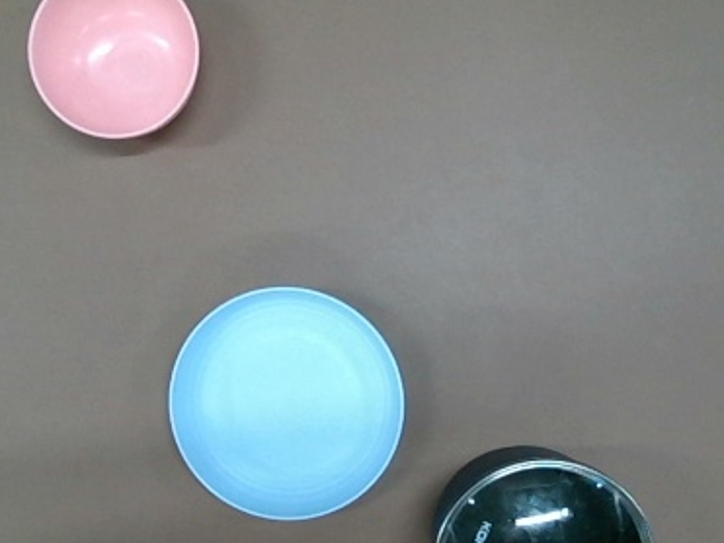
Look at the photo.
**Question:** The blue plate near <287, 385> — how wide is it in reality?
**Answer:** Somewhere near 19.8 cm.

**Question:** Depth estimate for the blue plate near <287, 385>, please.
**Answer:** About 65.2 cm.

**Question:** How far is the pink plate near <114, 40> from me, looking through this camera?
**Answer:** Somewhere near 62.3 cm.

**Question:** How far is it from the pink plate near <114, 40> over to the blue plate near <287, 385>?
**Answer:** I'd say 32.2 cm.

